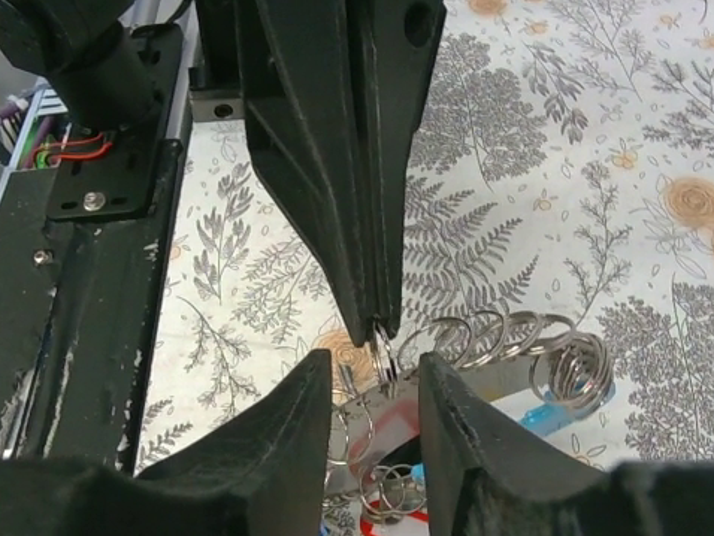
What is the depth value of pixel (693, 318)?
31.4cm
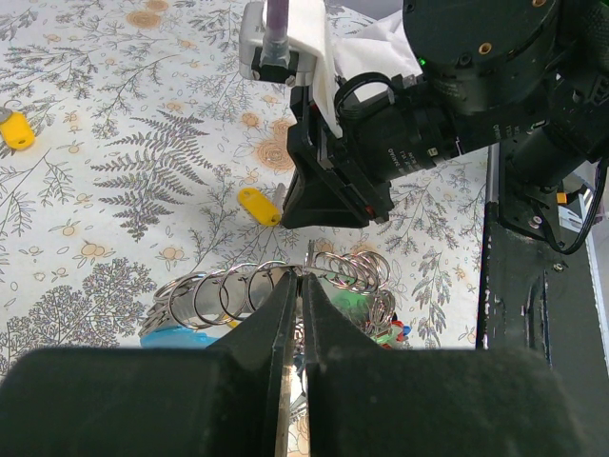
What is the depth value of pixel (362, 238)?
35.1cm
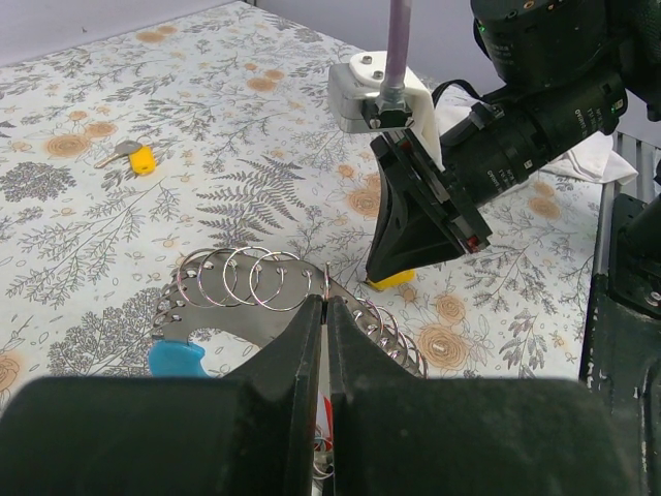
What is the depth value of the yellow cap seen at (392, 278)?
35.1cm
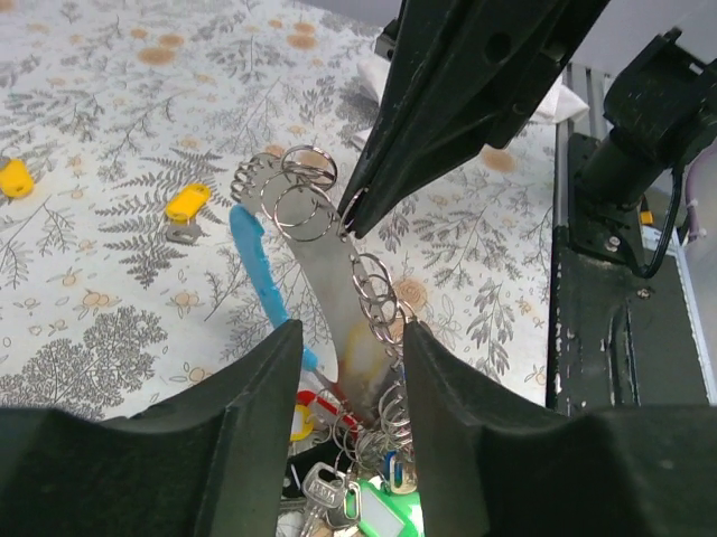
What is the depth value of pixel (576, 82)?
62.2cm
